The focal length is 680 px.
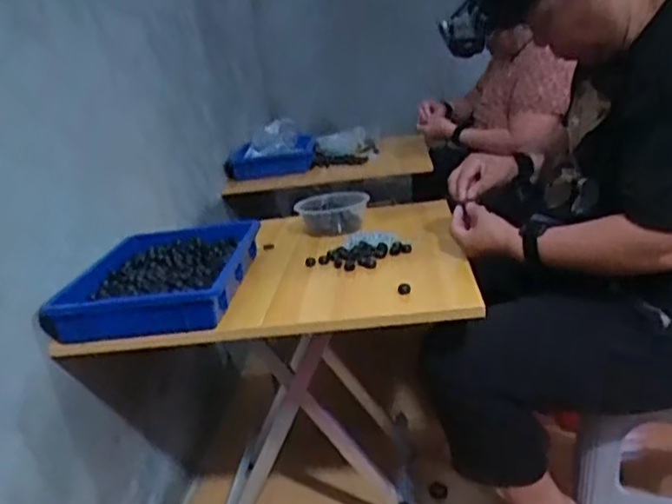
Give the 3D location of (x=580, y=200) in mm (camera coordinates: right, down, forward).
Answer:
(360, -76, 1004)

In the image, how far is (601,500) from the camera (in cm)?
110.4

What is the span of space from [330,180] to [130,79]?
0.795 metres

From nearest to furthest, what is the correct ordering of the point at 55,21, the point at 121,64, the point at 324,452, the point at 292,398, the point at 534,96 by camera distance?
1. the point at 55,21
2. the point at 292,398
3. the point at 121,64
4. the point at 324,452
5. the point at 534,96

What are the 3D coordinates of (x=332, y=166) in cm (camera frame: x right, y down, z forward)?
(-1.2, -25.7, 204.8)

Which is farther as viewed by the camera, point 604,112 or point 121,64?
point 121,64

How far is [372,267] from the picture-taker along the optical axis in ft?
3.623

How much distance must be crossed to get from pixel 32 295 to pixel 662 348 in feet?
2.865

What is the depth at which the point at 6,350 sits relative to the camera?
859 millimetres

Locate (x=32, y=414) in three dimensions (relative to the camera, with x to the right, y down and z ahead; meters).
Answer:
(-0.401, 0.214, 0.899)

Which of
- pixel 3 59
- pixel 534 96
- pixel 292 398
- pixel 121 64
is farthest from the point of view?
pixel 534 96

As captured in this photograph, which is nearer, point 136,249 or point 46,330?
point 46,330

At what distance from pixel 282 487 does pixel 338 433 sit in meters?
0.328

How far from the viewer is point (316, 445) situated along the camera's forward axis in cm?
151.6

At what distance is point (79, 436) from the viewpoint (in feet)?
3.367

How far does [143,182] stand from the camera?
4.557 ft

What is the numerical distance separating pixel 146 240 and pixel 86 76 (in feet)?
1.006

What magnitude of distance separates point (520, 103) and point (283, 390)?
1074 mm

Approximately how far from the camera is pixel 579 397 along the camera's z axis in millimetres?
1039

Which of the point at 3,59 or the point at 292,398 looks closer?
the point at 3,59

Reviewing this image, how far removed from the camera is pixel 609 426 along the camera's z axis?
3.357 feet

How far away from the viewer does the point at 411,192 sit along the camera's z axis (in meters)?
2.103

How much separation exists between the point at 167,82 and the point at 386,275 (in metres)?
0.745
